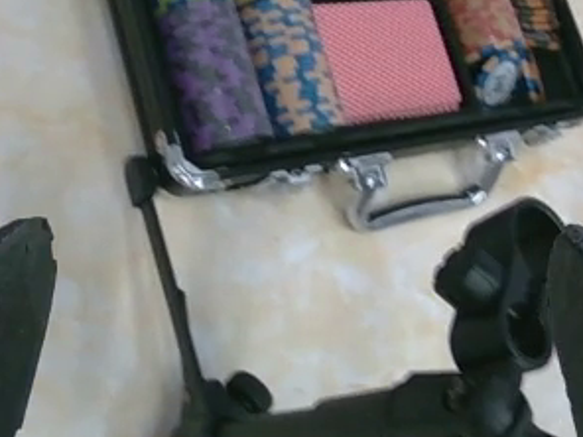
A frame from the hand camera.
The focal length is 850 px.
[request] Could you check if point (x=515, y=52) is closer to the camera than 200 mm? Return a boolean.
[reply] false
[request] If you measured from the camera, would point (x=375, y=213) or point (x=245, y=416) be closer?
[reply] point (x=245, y=416)
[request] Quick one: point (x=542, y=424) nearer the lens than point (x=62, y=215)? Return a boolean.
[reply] false
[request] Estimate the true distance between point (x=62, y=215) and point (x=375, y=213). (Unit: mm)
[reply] 163
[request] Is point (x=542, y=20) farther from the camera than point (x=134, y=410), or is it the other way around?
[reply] point (x=542, y=20)
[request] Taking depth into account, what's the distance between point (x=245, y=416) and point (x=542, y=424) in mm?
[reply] 208
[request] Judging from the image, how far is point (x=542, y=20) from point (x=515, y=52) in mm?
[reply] 41
